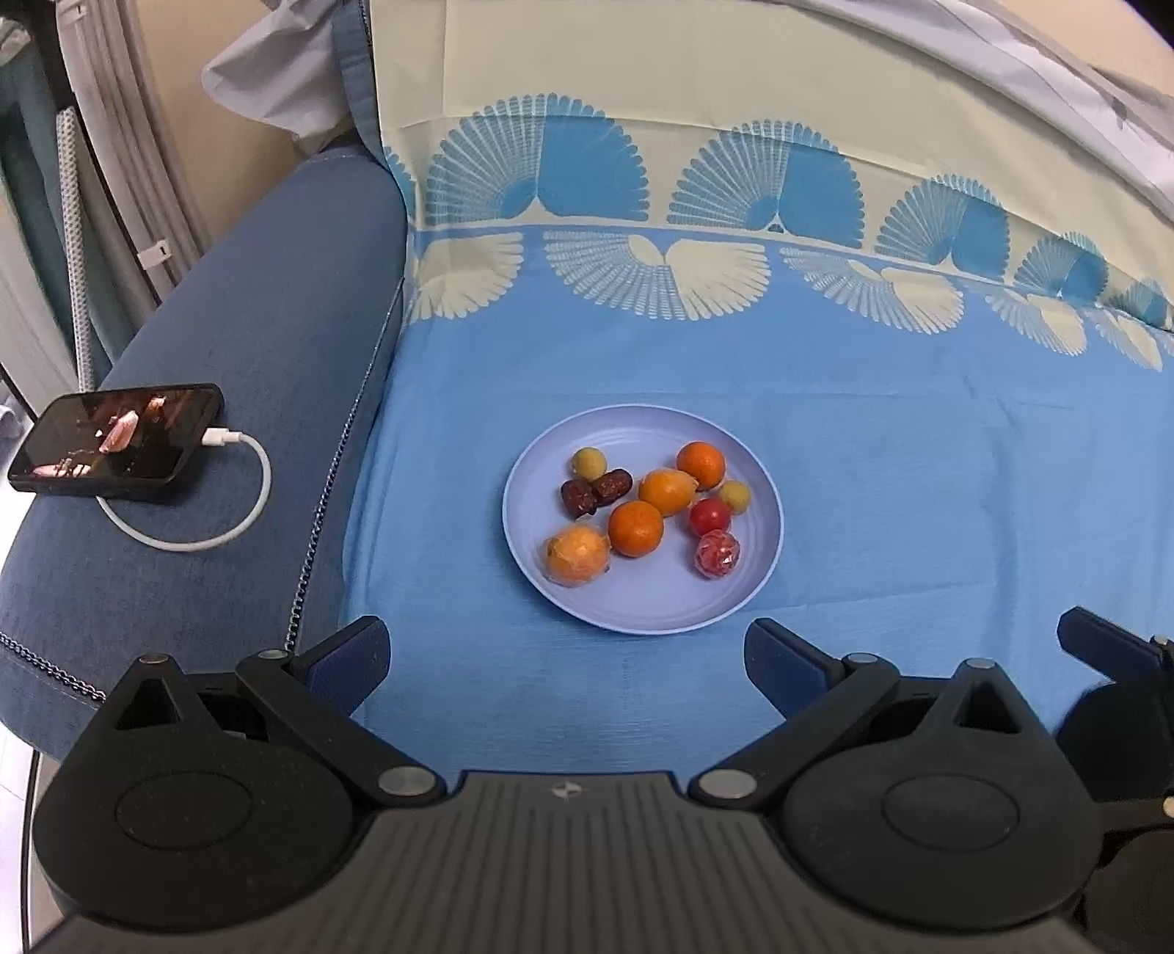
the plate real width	19.9 cm
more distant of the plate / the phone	the plate
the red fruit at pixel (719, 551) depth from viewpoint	35.1 cm
